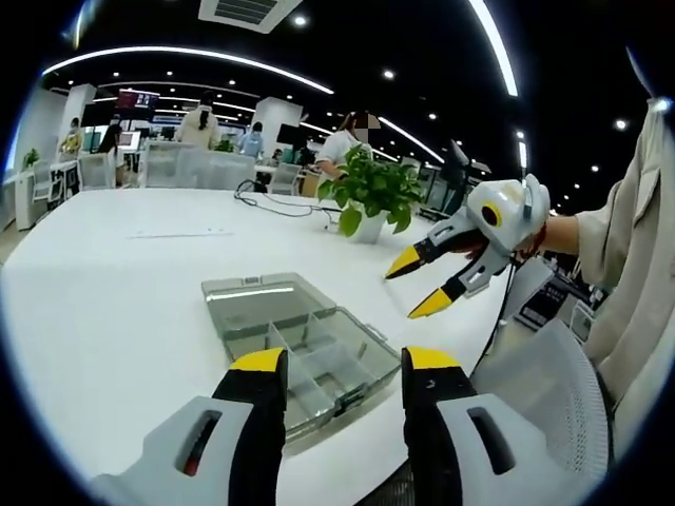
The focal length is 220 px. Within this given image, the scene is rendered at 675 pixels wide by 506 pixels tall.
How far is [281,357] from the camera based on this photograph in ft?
0.317

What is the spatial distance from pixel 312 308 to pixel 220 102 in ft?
22.362

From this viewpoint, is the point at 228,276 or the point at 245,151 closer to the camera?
the point at 228,276

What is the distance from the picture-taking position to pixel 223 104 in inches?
177.86

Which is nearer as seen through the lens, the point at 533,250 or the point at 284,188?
the point at 533,250

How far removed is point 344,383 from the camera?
0.223 metres

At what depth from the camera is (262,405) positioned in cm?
6.2

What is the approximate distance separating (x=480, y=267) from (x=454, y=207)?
2.127m

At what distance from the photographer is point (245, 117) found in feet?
16.511

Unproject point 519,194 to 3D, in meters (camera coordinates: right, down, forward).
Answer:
(0.171, -0.056, 0.160)

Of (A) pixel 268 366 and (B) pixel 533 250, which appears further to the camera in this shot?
(B) pixel 533 250

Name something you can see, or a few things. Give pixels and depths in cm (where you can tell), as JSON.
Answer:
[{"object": "plastic box", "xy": [300, 338], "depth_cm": 26.0}, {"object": "white table", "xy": [116, 264]}]

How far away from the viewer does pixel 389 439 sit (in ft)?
0.530

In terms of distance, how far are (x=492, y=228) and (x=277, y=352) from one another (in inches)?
8.65

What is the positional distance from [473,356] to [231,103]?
22.655ft

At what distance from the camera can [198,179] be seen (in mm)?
894

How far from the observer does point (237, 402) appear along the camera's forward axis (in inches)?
2.37

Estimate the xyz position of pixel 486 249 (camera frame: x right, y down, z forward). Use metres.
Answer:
(0.160, -0.003, 0.212)
